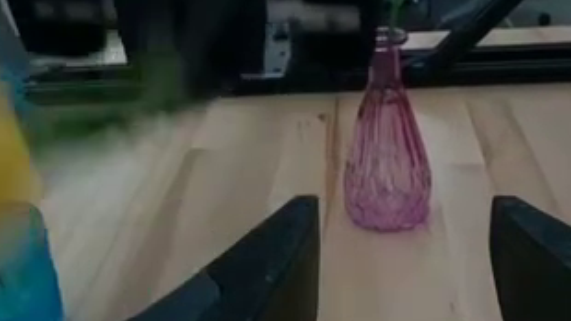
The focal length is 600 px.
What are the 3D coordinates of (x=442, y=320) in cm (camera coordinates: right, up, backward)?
(9.9, -9.9, -36.8)

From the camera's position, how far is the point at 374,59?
1.294ft

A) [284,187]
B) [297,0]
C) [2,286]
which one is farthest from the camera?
[284,187]

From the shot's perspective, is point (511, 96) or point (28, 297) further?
point (511, 96)

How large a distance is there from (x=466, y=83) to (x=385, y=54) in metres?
0.290

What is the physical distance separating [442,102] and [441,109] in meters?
0.016

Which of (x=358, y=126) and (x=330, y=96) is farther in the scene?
(x=330, y=96)

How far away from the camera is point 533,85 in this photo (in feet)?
2.055

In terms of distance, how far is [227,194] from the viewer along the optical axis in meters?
0.516

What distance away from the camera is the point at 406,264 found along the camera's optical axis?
16.33 inches

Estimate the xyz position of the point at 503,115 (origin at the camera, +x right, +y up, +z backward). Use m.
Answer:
(0.220, 0.045, -0.577)

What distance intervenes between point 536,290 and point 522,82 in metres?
0.608

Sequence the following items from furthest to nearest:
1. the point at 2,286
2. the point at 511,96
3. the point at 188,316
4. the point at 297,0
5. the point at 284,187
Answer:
1. the point at 511,96
2. the point at 284,187
3. the point at 2,286
4. the point at 297,0
5. the point at 188,316

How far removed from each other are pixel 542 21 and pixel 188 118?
8.954 ft

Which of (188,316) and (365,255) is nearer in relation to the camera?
(188,316)

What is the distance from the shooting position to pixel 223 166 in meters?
0.556

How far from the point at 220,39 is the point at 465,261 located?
0.765ft

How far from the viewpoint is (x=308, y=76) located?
0.670 meters

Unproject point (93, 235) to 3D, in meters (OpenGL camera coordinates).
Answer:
(-0.148, -0.057, -0.491)

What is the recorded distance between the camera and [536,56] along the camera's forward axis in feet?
2.151

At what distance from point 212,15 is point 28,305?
21.1cm

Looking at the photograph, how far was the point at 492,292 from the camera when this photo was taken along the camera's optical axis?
381mm

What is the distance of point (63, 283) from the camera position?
17.52 inches
